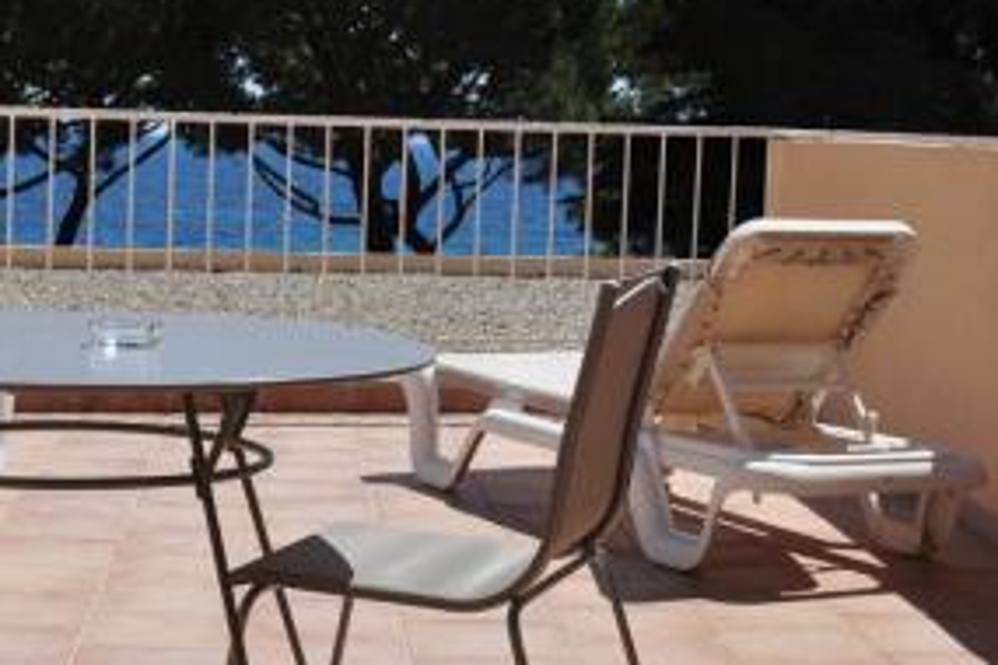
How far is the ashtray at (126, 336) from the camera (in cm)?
312.3
